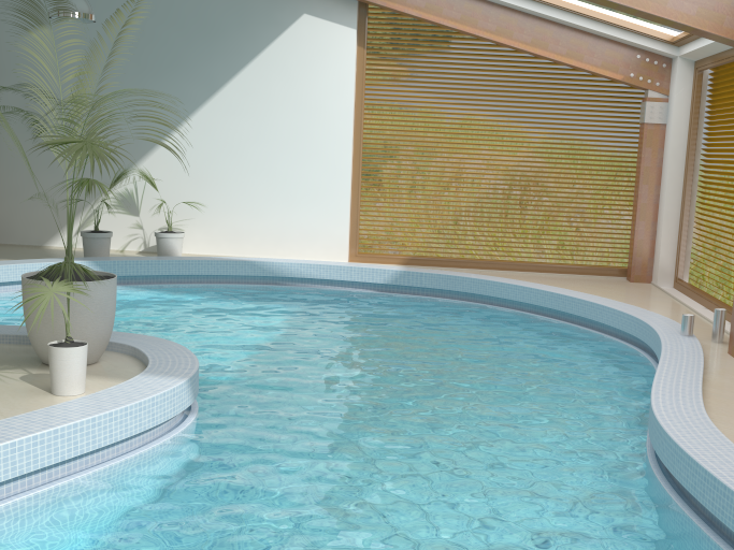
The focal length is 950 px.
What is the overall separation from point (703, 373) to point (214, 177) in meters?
8.14

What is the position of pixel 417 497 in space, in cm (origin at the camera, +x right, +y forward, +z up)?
(29, 537, -127)

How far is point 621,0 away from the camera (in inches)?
311

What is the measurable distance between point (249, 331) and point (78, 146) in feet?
14.3

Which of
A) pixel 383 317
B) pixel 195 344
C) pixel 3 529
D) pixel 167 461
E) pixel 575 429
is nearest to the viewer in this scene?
pixel 3 529

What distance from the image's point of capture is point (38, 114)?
13.8 metres

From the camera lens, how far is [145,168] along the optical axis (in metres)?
13.6

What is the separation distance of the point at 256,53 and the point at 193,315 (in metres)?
4.51

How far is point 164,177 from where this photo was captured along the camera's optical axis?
13811 mm

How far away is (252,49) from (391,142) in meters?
10.3

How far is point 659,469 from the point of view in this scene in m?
5.96

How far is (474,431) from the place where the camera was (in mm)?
6690

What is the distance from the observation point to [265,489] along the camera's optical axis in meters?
5.43

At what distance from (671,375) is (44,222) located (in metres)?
9.90

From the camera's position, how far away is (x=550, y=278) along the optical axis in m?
13.1

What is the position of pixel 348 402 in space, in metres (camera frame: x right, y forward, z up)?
(-0.14, 7.34, -0.98)

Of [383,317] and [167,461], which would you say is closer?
[167,461]

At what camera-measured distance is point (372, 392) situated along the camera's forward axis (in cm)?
765

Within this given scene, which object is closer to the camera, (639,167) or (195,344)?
(195,344)

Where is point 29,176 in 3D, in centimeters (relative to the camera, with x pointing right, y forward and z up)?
(-481, 1397, 140)

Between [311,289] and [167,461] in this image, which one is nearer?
[167,461]

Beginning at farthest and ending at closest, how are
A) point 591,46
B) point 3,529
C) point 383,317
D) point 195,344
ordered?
point 591,46 → point 383,317 → point 195,344 → point 3,529

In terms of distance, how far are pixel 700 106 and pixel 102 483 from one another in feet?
32.0
